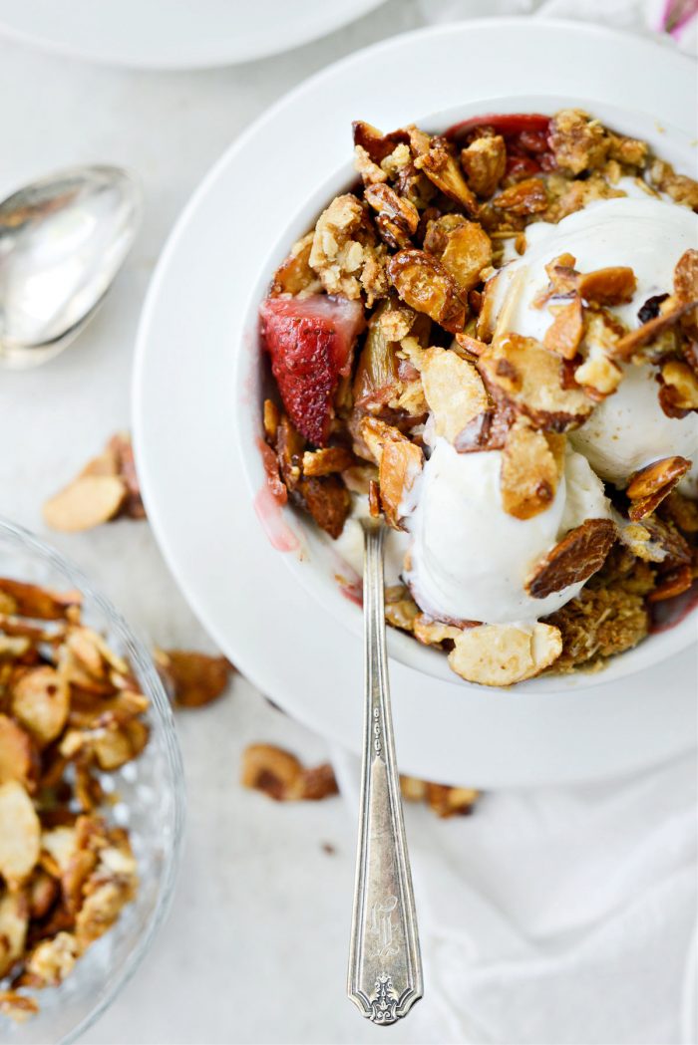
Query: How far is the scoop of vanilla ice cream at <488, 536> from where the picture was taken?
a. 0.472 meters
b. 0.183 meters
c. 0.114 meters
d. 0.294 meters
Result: d.
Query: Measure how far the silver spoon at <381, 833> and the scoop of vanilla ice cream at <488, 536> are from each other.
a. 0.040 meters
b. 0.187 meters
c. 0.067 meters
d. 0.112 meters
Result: c.
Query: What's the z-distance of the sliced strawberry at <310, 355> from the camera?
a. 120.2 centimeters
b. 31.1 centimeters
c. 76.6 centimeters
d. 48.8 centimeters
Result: b.
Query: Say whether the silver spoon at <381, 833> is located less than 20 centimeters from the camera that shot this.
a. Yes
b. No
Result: b.
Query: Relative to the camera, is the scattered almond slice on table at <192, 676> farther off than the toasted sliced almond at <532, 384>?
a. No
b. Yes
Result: b.
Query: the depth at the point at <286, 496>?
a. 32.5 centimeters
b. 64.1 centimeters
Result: a.
